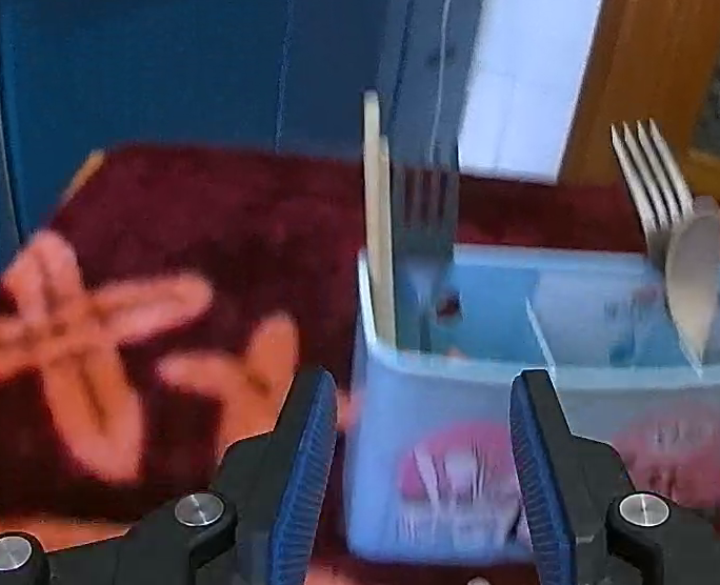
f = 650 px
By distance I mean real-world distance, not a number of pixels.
The point at (x=390, y=213) is how far from the point at (x=422, y=244)? Tell me briefly. Answer: That's roughly 0.019 m.
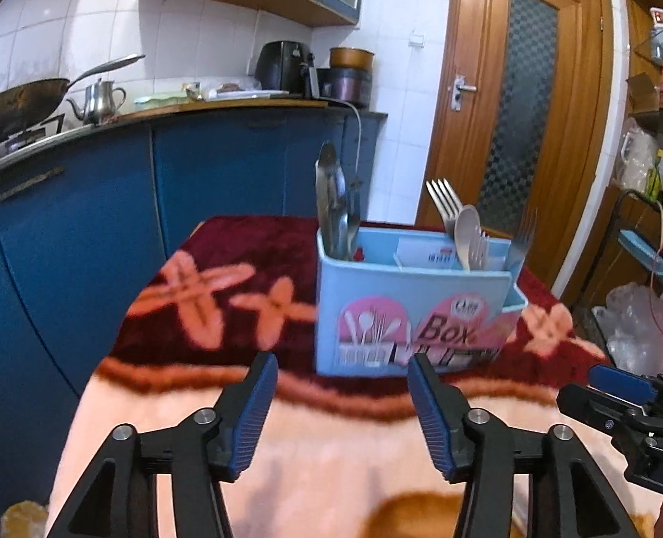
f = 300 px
The point at (x=456, y=518) is how far from the point at (x=395, y=340)? Tell me briefly. Answer: That's roughly 0.142 m.
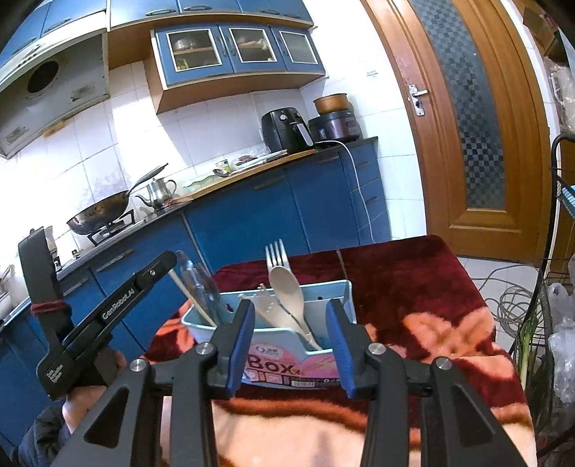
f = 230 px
The point at (x=138, y=247) is how far from the point at (x=237, y=421)? Tell me briefly. Answer: That's roughly 0.636 m.
